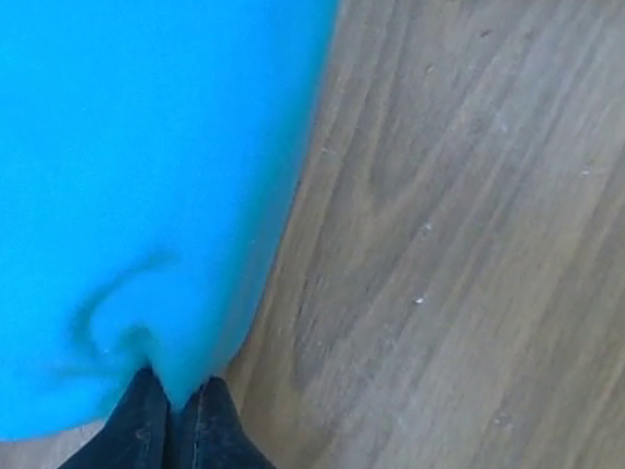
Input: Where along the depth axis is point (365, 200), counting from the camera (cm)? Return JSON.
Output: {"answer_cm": 16.2}
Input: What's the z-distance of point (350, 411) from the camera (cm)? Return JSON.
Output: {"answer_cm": 16.6}
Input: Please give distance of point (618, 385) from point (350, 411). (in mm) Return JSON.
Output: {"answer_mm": 61}
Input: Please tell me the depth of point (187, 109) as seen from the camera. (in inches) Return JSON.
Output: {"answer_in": 6.0}
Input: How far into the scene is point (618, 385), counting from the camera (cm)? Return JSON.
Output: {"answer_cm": 17.0}
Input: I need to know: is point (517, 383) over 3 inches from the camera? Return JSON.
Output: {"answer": true}
